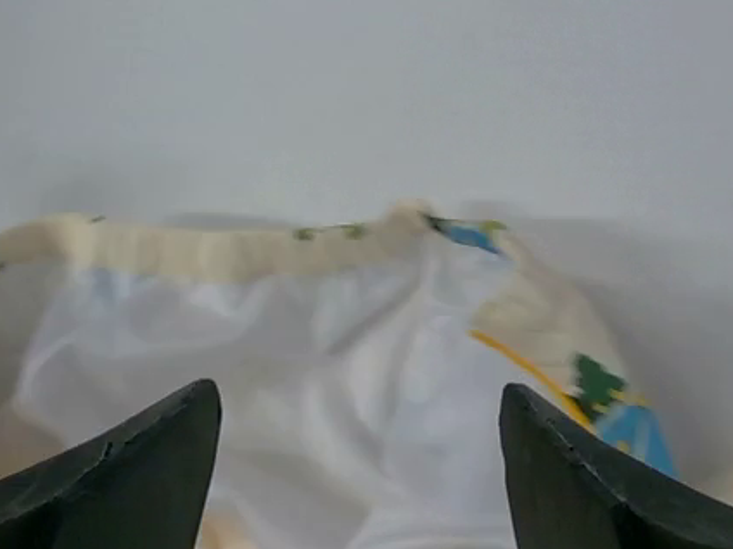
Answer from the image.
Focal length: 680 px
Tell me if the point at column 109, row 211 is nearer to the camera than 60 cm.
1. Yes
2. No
1
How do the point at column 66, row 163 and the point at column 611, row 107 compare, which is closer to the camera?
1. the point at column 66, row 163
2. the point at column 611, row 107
2
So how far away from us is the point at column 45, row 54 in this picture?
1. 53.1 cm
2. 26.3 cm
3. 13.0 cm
1
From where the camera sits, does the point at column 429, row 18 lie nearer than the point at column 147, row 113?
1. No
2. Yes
2
